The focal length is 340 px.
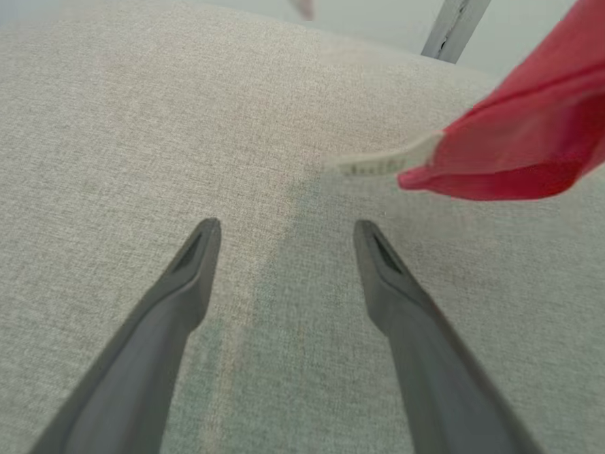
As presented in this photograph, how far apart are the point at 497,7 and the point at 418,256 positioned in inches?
25.49

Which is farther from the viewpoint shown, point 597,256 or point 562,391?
point 597,256

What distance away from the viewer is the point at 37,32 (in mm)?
245

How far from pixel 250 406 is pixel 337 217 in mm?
99

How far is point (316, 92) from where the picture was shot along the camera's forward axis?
0.255 metres

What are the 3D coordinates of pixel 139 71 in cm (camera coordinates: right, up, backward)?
(-11.9, 11.5, -22.9)

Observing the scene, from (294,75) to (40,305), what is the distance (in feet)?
0.761

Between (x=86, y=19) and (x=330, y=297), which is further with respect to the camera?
(x=86, y=19)

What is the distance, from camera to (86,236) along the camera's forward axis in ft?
0.473

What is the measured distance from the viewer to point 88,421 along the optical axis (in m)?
0.052

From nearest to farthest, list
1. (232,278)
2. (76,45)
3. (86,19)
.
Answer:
(232,278) → (76,45) → (86,19)

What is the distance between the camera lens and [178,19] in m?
0.308

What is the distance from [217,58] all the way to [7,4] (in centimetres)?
73.6

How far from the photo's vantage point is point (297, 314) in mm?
147

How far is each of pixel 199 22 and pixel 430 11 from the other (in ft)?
1.582

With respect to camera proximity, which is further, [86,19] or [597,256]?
[86,19]

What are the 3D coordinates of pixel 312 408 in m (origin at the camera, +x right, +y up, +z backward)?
(0.004, -0.069, -0.129)

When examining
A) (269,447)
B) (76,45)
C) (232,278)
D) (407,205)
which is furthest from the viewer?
(76,45)

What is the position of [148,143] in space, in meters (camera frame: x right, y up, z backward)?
(-0.089, 0.049, -0.184)

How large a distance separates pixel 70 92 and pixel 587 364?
12.81 inches

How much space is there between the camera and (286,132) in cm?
21.5

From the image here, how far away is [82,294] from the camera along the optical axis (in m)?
0.130

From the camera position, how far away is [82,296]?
0.130 metres
